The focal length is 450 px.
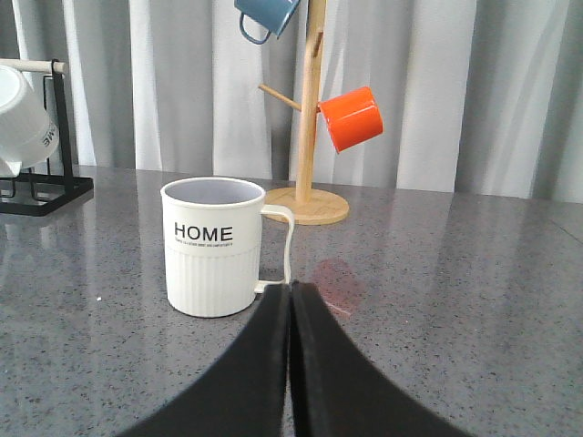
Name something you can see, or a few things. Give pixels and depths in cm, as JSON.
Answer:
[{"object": "cup", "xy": [212, 248], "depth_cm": 33.5}]

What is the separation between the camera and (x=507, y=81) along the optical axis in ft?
2.245

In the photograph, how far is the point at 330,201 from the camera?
629 millimetres

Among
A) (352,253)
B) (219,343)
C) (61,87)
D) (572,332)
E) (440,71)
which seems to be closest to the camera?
(219,343)

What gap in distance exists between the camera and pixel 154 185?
692 millimetres

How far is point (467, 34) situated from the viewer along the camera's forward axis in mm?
655

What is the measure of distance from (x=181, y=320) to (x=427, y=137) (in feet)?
1.698

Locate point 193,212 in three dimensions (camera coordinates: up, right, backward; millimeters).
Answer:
(-3, -69, -326)

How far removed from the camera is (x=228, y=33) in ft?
2.309

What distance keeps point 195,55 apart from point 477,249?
0.522 meters

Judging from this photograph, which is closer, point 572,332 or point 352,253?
point 572,332

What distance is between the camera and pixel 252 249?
35.7cm

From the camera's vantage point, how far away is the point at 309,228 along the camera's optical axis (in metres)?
0.560

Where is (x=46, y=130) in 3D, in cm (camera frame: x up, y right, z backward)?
(9.3, -29.2, -54.6)

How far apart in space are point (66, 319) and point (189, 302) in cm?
9.4

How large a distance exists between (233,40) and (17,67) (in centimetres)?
30.2

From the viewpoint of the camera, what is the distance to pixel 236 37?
703 mm

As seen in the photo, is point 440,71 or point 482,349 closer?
point 482,349
